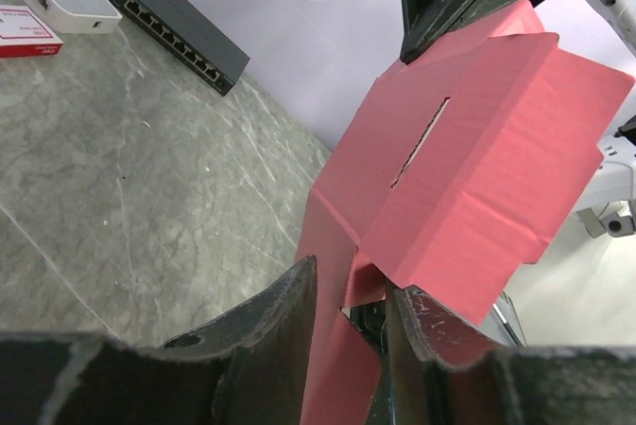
tcp to the small red-and-white carton @ (x=8, y=34) along the approach axis, how far
[cm]
Answer: 21.1 centimetres
What lateral offset do the fingertips have to make up to be aligned with the small red-and-white carton @ (x=8, y=34), in cm?
Answer: 26.3 centimetres to the left
